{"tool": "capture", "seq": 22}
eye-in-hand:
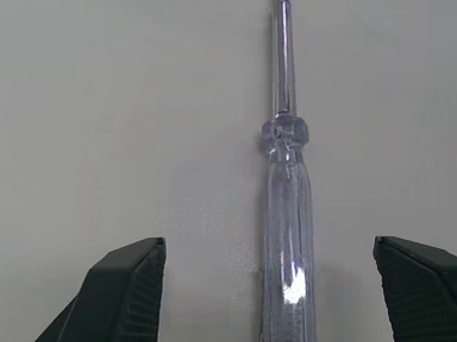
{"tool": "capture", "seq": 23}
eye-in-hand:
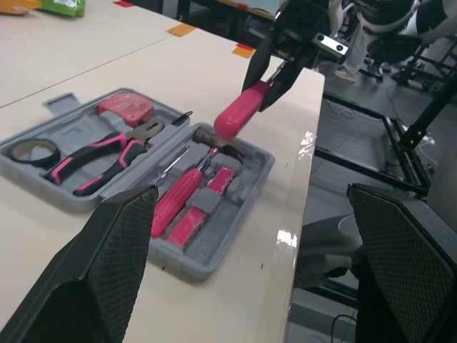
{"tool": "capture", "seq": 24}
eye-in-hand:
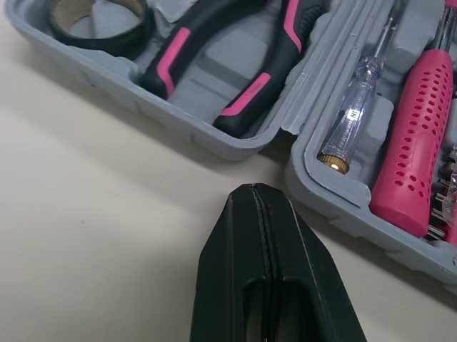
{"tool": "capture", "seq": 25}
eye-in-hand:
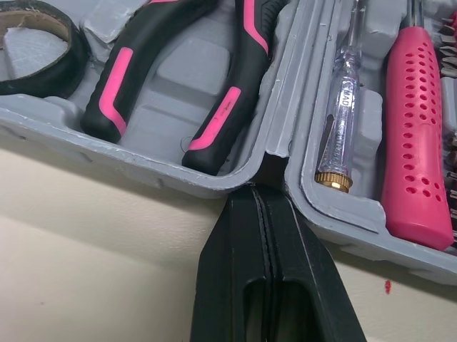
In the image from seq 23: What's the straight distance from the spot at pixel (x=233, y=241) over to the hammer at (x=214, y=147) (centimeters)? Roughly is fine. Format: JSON {"estimate_cm": 13}
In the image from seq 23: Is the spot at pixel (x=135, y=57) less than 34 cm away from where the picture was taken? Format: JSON {"estimate": false}
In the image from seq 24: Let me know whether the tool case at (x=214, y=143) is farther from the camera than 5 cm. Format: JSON {"estimate": true}
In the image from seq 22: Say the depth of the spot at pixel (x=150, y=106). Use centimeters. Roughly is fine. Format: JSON {"estimate_cm": 13}
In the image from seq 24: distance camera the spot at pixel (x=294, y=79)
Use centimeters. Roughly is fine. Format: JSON {"estimate_cm": 12}
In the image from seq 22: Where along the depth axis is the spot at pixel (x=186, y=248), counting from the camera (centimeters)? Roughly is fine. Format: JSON {"estimate_cm": 12}
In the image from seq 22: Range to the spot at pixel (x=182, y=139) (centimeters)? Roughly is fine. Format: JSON {"estimate_cm": 13}
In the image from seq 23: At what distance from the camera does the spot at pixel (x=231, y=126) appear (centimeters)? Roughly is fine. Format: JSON {"estimate_cm": 22}
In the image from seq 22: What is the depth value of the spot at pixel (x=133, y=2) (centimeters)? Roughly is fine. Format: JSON {"estimate_cm": 14}
